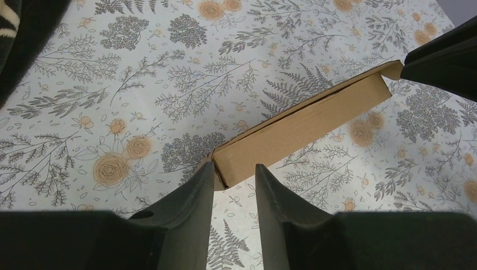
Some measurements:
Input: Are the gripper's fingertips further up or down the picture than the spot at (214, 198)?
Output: up
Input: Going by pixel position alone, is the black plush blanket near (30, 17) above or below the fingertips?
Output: above
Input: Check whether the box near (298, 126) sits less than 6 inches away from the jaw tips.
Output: yes
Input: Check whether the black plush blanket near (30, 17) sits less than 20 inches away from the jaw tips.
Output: yes
